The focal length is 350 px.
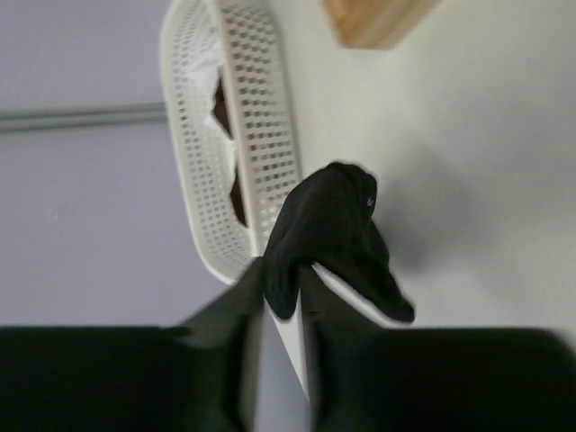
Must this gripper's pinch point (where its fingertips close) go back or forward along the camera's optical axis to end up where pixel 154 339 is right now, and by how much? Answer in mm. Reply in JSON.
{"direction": "back", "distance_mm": 116}

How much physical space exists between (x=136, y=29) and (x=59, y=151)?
0.854ft

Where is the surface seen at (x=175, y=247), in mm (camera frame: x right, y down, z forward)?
(-205, 50, 632)

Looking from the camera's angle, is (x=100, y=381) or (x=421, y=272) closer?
(x=100, y=381)

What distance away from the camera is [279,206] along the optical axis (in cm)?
39.7

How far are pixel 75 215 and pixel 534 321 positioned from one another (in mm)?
643

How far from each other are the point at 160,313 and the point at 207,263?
12.8cm

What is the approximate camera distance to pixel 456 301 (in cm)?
27.3

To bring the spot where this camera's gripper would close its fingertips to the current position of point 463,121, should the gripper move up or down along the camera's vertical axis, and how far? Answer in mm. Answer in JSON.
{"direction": "up", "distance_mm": 86}

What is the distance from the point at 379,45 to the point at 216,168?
36.5 centimetres

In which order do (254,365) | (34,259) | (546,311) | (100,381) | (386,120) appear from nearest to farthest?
1. (100,381)
2. (254,365)
3. (546,311)
4. (386,120)
5. (34,259)

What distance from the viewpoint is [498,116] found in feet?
0.72

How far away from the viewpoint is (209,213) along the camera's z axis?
1.882 feet

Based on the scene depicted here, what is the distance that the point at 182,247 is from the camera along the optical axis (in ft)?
2.08

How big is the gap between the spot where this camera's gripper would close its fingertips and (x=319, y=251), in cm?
1.7

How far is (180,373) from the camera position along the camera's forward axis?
0.116ft

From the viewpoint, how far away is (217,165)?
1.879 feet

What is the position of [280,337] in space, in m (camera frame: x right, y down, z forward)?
(-0.016, 0.205, 0.610)

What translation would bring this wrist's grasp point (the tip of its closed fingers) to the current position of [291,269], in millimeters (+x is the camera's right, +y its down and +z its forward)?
(3, 0, -16)

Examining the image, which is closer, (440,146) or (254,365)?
(254,365)

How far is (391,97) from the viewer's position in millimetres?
286

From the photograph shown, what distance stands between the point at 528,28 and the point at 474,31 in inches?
1.26

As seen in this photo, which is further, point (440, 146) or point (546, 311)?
point (440, 146)

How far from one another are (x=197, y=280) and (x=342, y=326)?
1.886 ft

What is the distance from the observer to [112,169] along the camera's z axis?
65.7cm

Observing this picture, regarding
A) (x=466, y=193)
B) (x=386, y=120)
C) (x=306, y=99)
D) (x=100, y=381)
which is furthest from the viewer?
(x=306, y=99)

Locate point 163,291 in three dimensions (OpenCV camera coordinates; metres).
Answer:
(-0.211, 0.120, 0.586)
